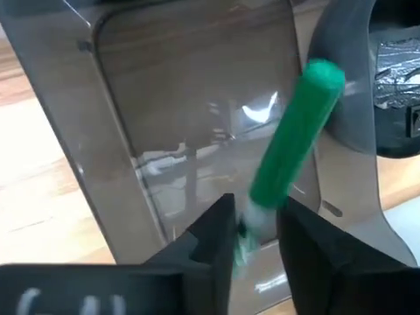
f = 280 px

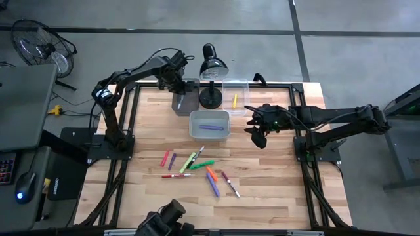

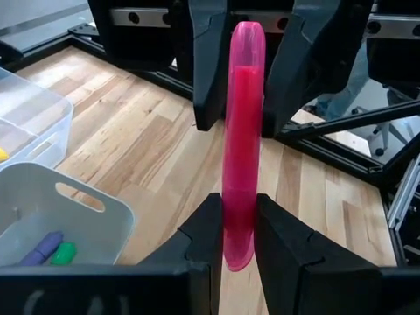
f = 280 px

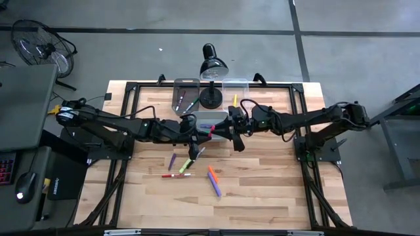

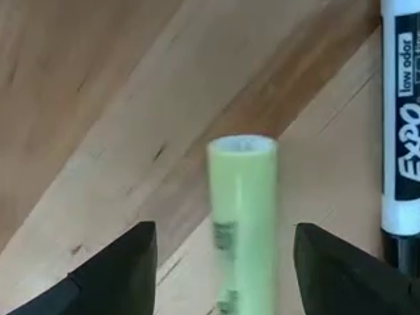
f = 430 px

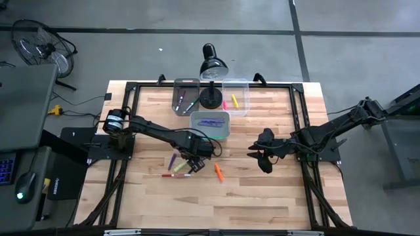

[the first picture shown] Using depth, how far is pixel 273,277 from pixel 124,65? 18.9 centimetres
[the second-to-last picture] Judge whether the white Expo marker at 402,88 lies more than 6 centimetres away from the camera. Yes
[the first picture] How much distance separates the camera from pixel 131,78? It's roughly 16.4 centimetres from the lens.
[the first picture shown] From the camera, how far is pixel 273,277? Depth: 22.5 centimetres.
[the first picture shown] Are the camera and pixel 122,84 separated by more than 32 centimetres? No
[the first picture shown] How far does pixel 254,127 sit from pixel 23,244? Approximately 15.8 centimetres.
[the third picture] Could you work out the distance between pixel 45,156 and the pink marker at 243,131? ~34.1 centimetres
